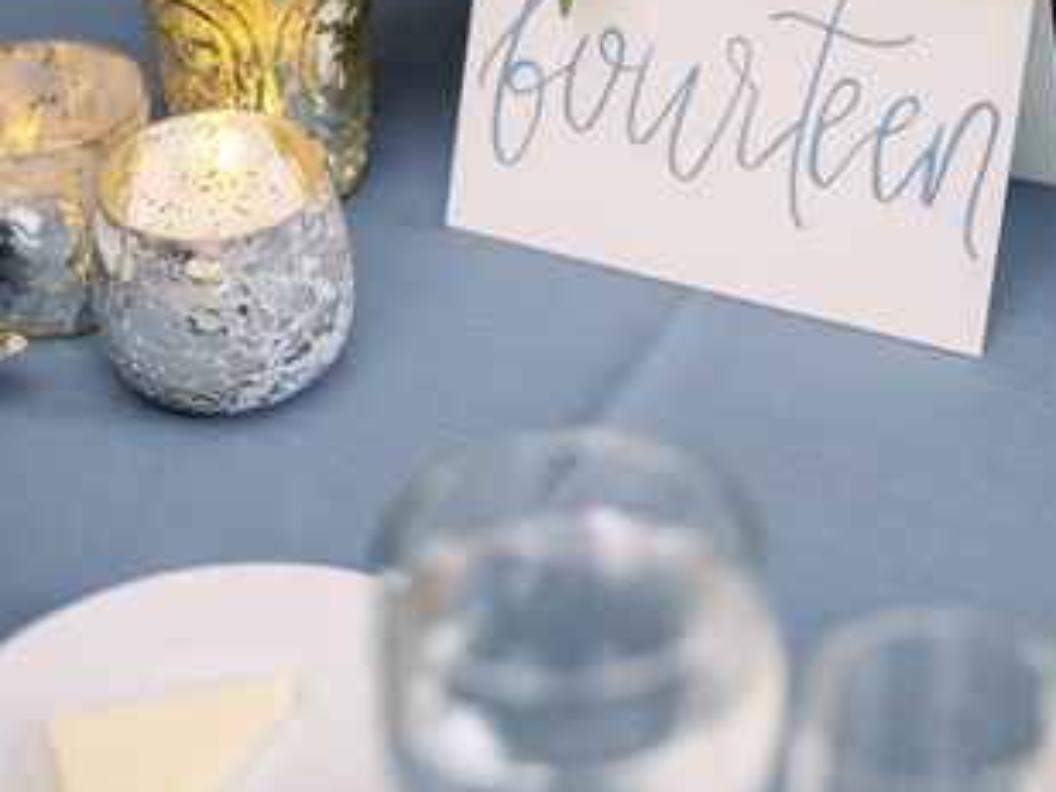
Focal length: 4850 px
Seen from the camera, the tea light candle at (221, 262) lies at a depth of 50.4 inches.
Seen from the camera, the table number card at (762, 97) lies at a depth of 53.8 inches.
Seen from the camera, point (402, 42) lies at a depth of 58.5 inches.
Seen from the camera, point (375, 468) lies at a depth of 51.1 inches.
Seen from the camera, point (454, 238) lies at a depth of 54.8 inches.
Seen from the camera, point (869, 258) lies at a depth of 53.3 inches.
